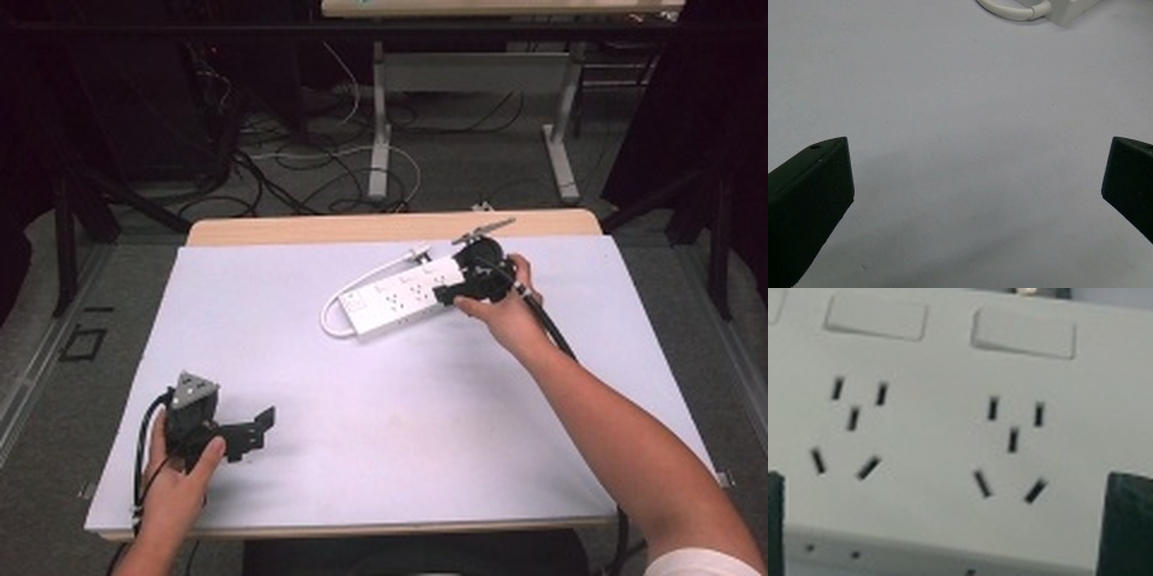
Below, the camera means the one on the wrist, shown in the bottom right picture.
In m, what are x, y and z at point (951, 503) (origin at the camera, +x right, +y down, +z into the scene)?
(-0.003, 0.019, 0.161)

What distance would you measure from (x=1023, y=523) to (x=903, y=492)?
32 millimetres

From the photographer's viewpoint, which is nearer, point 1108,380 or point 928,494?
point 928,494

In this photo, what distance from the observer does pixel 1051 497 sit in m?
0.164

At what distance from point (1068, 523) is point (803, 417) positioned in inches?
3.02

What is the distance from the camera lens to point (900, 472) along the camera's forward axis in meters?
0.164

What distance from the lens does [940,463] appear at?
6.55 inches

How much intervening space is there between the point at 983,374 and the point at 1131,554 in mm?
97

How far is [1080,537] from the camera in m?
0.159

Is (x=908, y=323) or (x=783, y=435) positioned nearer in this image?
(x=783, y=435)

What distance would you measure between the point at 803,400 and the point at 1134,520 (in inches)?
4.30

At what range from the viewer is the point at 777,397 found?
0.173 metres

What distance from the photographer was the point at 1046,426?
0.175 meters

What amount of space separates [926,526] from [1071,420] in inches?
2.00

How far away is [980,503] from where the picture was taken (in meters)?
0.161

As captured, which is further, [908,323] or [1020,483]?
[908,323]

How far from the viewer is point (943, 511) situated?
159mm

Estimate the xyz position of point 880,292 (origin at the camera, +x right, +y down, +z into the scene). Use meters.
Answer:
(-0.025, -0.043, 0.194)

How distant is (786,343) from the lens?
0.182 meters

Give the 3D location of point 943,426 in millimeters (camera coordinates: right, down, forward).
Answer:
(-5, -1, 172)
